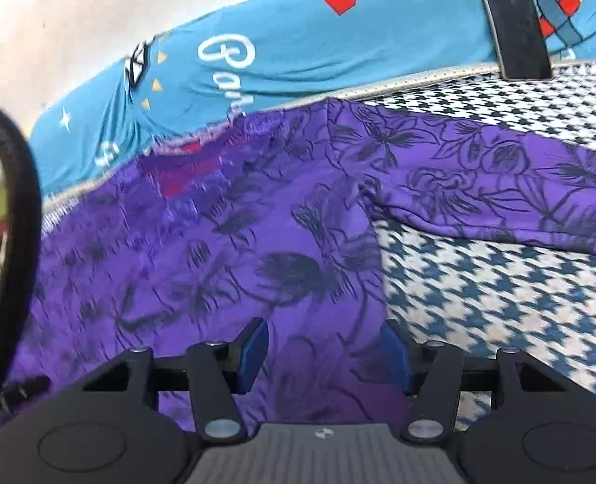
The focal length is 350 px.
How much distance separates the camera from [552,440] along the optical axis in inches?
1.65

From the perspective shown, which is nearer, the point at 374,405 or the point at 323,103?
the point at 374,405

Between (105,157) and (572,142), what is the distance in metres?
0.684

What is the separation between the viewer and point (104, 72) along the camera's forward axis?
1.601ft

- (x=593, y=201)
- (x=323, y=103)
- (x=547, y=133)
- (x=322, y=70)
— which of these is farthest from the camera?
(x=322, y=70)

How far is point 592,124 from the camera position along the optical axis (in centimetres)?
24.5

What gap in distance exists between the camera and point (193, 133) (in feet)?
1.562

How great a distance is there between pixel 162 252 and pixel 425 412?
0.327 metres

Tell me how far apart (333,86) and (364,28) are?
92 millimetres

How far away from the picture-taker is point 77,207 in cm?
46.8

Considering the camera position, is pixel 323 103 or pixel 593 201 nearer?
pixel 593 201

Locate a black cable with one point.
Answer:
[19, 202]

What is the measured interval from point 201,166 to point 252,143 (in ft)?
0.229

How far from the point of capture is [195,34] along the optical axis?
427 mm

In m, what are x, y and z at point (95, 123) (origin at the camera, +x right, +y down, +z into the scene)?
(-0.364, -0.211, 0.516)

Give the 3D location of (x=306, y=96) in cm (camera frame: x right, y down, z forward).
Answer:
(1.0, -20.1, 44.8)

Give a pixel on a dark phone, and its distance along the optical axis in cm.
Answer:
(517, 24), 31.5 cm

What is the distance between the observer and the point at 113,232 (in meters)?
0.400

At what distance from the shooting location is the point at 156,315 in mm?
287
